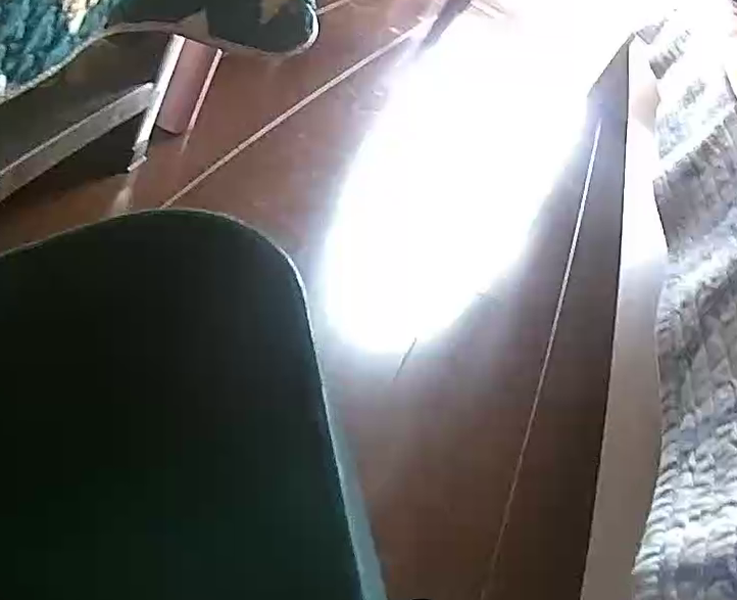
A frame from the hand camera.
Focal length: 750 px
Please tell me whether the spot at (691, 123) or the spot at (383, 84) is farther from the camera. spot at (383, 84)
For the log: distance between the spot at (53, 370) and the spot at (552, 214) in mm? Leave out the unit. 998
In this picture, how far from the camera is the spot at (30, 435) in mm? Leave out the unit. 181
